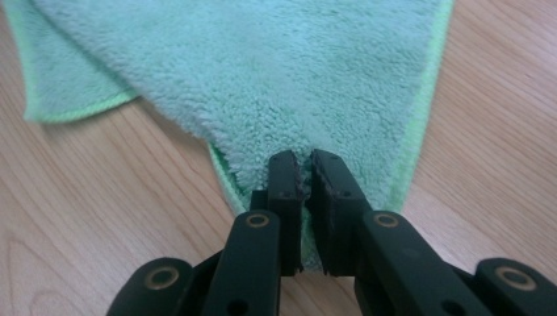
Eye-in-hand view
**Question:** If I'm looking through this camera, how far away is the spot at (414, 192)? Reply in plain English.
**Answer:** It's about 10.5 centimeters away.

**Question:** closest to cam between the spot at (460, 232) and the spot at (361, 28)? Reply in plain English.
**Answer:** The spot at (460, 232) is nearer.

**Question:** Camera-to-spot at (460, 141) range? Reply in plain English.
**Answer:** Close to 11.5 centimeters.

